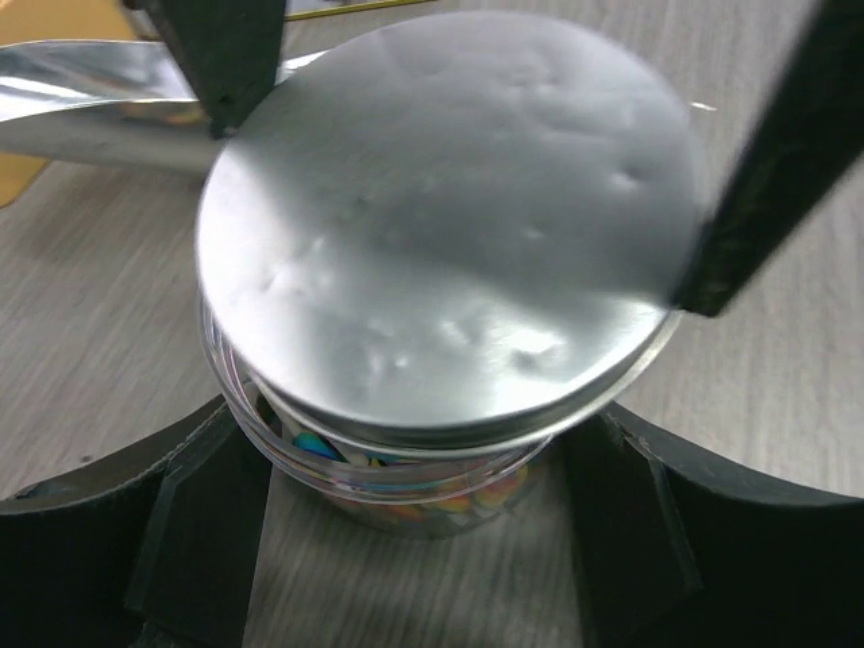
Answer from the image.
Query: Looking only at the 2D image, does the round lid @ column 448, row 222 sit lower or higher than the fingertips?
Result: Higher.
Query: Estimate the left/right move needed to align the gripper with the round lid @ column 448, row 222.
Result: 0.6 centimetres right.
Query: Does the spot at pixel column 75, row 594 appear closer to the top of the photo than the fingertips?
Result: No.
